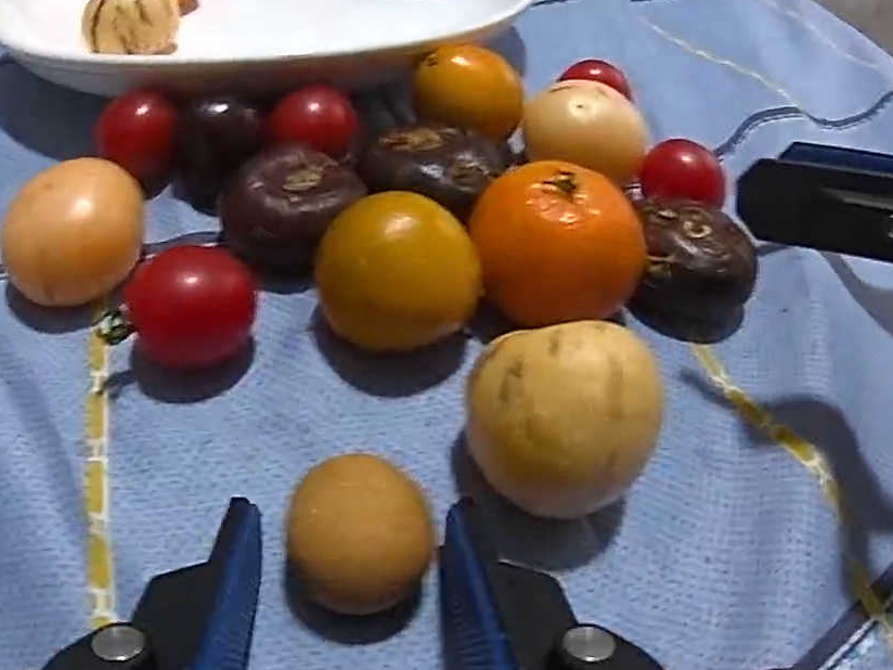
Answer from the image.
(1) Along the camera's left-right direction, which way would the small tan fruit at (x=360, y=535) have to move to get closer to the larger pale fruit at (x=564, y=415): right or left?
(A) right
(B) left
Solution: A
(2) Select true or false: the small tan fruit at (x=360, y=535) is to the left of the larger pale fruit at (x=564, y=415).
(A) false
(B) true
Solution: B
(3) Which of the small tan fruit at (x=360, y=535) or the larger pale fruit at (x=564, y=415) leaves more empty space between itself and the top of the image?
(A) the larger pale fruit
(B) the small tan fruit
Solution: B
